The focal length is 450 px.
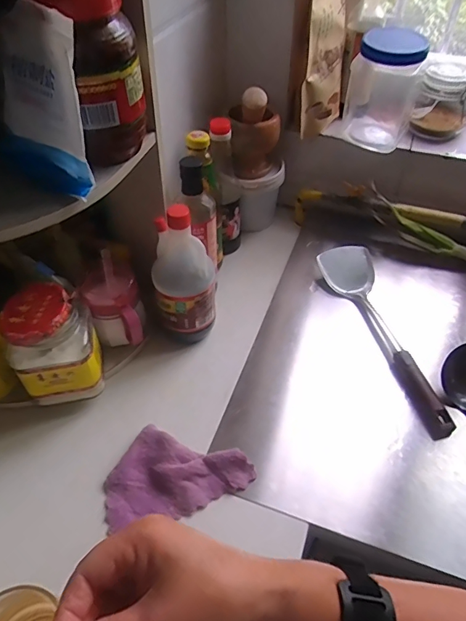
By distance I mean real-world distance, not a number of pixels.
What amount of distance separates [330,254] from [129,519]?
1.680 feet

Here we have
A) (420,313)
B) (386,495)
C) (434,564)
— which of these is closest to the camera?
(434,564)

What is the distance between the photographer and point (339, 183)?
803mm

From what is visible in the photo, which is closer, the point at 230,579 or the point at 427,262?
the point at 230,579

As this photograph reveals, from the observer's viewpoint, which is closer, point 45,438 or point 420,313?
point 45,438

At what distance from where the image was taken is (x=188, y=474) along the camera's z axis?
1.774ft

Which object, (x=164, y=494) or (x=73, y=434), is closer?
(x=164, y=494)

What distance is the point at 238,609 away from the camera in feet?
0.812

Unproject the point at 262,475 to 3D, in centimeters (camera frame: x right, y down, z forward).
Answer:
(3.6, 20.0, 54.9)

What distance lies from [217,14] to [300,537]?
0.766 meters

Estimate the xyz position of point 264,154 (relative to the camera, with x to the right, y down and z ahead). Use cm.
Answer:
(5.5, -26.9, 78.5)

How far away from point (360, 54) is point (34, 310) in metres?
0.610

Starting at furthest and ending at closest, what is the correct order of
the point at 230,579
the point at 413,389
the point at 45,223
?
the point at 413,389, the point at 45,223, the point at 230,579

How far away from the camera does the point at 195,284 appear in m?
0.613

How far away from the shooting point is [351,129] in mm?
813

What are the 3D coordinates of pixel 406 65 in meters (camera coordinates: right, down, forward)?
(0.259, -0.366, 0.677)

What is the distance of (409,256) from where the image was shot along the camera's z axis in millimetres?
822

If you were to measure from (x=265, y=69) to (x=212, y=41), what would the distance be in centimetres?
10.7

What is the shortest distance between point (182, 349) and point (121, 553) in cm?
43.8

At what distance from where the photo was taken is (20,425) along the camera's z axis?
0.635 meters

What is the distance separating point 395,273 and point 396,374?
22.0 centimetres

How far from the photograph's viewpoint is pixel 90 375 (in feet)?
1.880

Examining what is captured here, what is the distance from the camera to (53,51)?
36.7cm
